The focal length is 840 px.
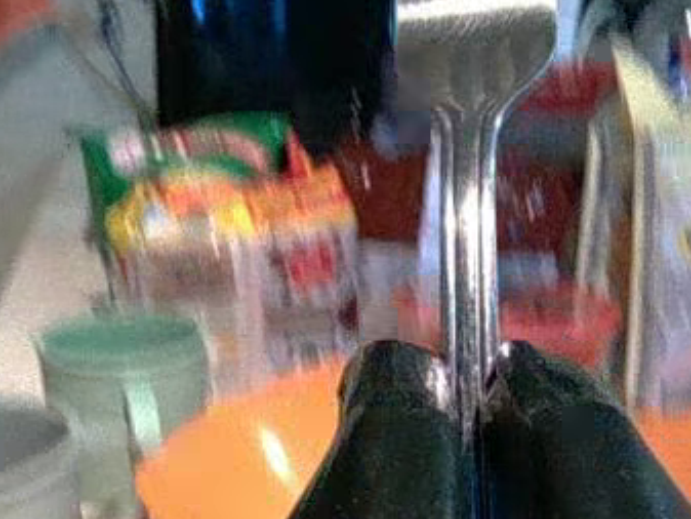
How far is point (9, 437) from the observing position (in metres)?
0.321

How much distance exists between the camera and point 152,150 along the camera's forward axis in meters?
0.560

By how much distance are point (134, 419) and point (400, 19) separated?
10.87 inches

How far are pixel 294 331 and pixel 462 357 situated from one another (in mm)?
406

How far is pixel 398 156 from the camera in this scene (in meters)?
0.527

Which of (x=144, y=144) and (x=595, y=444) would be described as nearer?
(x=595, y=444)

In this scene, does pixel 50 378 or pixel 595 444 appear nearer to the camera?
pixel 595 444

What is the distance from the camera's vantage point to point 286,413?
39.2cm

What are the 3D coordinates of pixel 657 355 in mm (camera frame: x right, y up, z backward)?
(179, -55, -467)

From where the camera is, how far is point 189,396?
1.282 feet

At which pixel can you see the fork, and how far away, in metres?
[466,62], 0.119 metres

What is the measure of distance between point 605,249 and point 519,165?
0.080 metres

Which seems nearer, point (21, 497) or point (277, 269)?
point (21, 497)

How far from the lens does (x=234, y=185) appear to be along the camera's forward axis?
0.526m

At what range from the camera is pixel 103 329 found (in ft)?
1.393

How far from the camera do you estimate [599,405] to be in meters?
0.072

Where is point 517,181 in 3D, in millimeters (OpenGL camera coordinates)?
(108, 49, -520)

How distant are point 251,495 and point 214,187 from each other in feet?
0.758
